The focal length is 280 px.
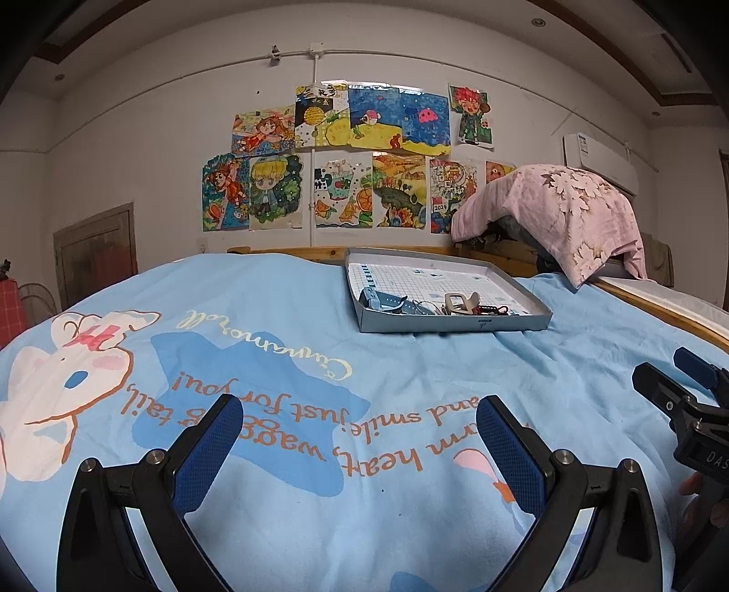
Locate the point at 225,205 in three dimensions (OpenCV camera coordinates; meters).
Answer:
(-0.643, -0.532, 1.142)

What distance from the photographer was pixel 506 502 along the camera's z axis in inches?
4.61

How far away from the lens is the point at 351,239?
126.2cm

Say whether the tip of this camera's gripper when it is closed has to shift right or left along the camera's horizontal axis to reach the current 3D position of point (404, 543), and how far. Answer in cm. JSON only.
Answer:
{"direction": "right", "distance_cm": 2.2}

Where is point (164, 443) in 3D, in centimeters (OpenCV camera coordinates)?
(-12.2, 7.9, 13.0)

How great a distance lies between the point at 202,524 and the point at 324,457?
9.5 centimetres

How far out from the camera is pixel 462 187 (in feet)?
4.020

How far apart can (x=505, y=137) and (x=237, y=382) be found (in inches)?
65.01

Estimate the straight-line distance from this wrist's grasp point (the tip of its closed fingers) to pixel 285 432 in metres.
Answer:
0.082

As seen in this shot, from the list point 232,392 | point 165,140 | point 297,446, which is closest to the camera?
point 297,446

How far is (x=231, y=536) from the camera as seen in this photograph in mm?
92

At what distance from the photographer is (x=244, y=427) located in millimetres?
168

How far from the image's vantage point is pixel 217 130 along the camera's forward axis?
101.0 cm

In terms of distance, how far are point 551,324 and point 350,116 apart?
1.216 meters

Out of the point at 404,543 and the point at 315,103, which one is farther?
the point at 315,103

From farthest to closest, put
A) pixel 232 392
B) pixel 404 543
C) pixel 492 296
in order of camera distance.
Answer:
1. pixel 492 296
2. pixel 232 392
3. pixel 404 543

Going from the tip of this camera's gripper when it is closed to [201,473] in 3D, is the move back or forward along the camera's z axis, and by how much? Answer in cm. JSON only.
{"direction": "back", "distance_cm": 6.3}

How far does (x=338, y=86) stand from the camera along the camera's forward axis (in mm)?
1006

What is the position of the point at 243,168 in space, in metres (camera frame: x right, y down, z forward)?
(-0.548, -0.698, 1.096)

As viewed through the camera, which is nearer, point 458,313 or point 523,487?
point 523,487

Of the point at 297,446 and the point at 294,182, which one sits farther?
the point at 294,182

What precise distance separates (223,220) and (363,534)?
136.5 cm

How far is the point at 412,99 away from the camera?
1055mm

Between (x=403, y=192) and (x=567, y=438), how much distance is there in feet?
4.103

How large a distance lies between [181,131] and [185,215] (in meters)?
0.476

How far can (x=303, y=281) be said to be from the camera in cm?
42.0

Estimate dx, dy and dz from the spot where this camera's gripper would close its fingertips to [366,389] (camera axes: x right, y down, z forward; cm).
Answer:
(0.5, 3.6, 13.9)
